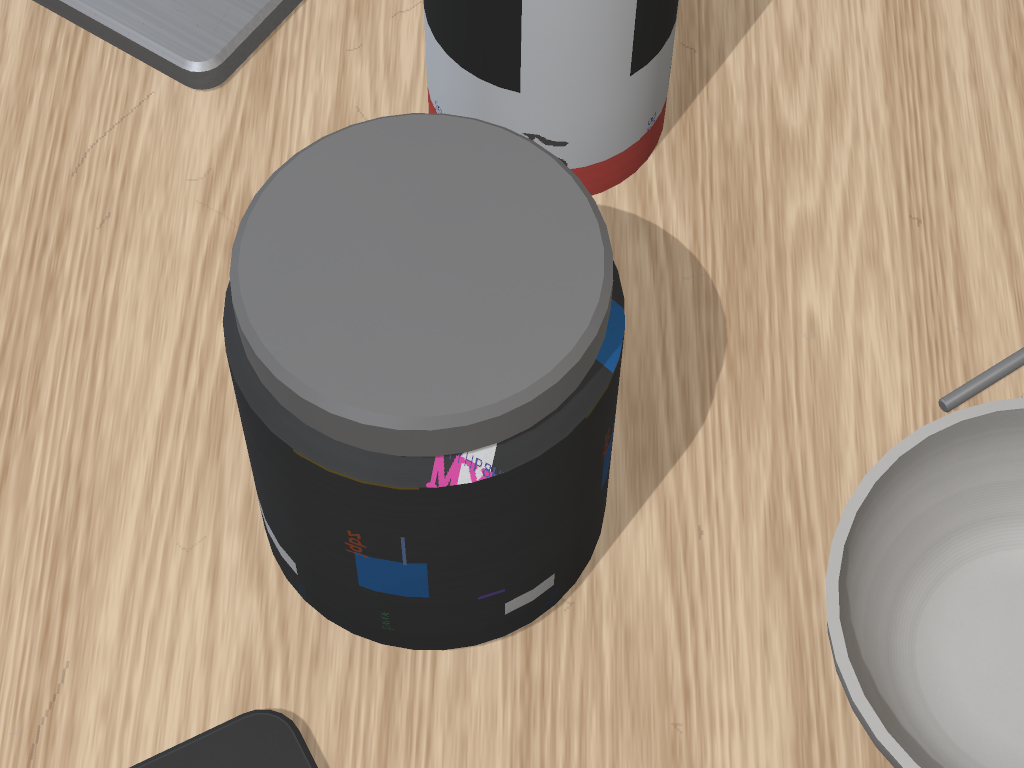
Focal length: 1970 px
**Question:** How far off is the spot at 848,679 from whoever took this picture? Report lengths in cm.
**Answer:** 44.7

**Question:** What's the distance from my viewpoint to the spot at 1014,586? Report lengths in cm.
**Answer:** 49.4

**Question:** From the camera, how far is the spot at 486,637? Report lengths in cm.
**Answer:** 48.0

**Question:** What is the direct line distance between the spot at 396,387 and the jar at 427,376? Report lengths in cm.
**Answer:** 0.7

**Question:** depth of the jar at 427,376
Report lengths in cm.
**Answer:** 39.9

**Question:** Which is at a greater distance from the camera, the spot at 965,396 or the spot at 369,563?
**Answer:** spot at 965,396

